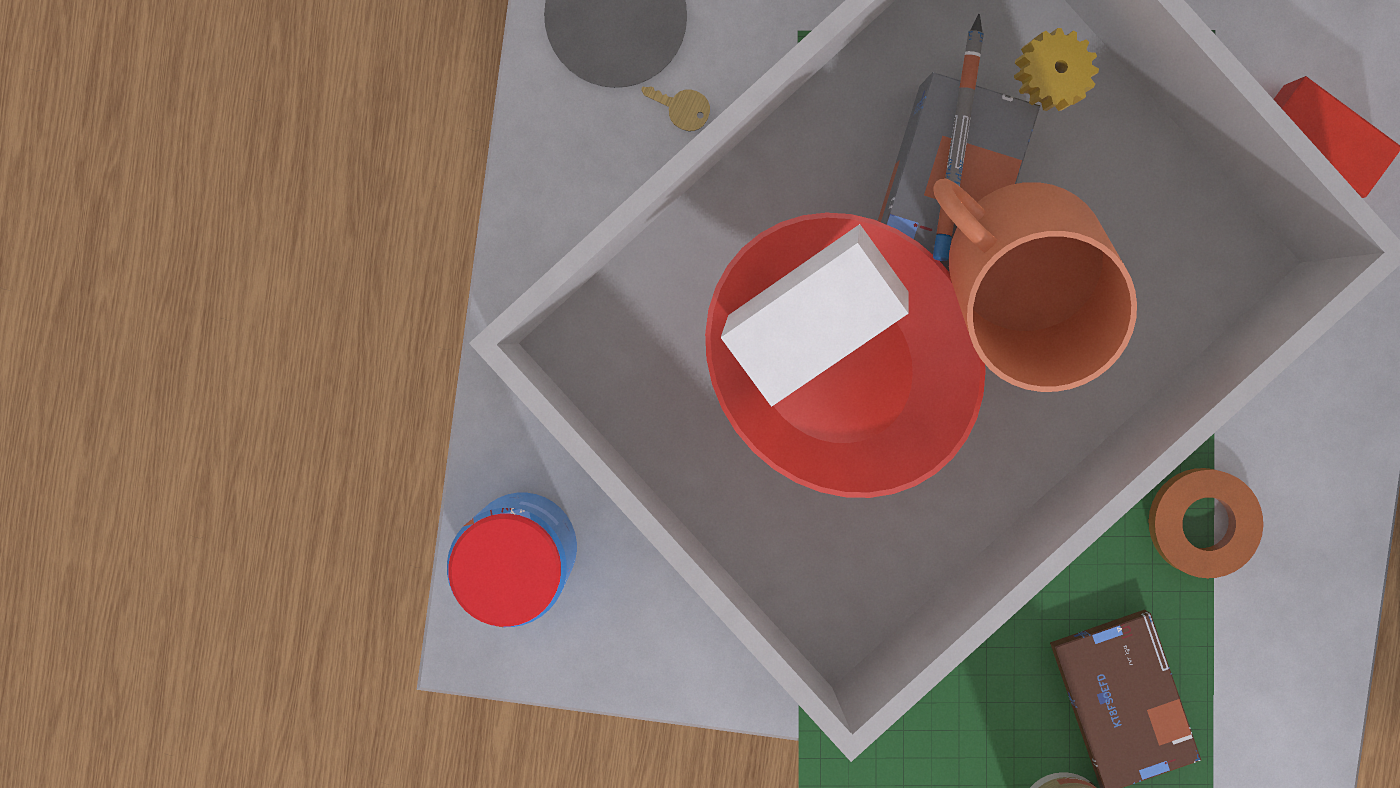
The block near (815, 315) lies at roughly 1.22 meters from the camera.
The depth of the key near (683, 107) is 1.39 meters.
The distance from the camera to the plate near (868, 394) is 1.30 meters.
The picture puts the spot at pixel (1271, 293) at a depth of 1.39 meters.
